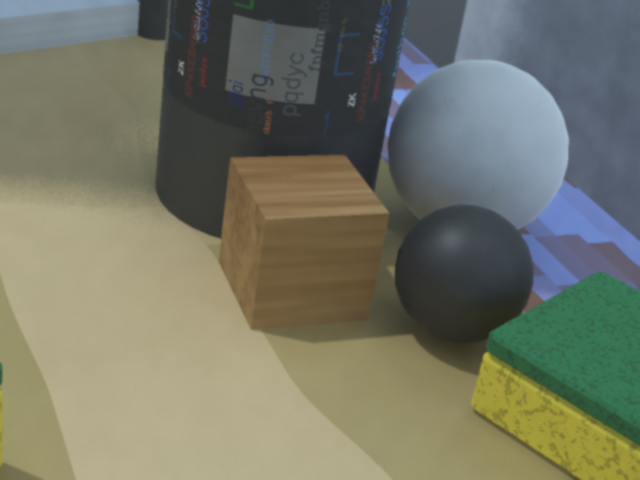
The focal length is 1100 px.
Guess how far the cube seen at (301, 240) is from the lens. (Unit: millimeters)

301 mm

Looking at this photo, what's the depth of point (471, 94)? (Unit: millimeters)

343 mm

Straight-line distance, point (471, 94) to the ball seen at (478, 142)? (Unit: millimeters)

16 mm

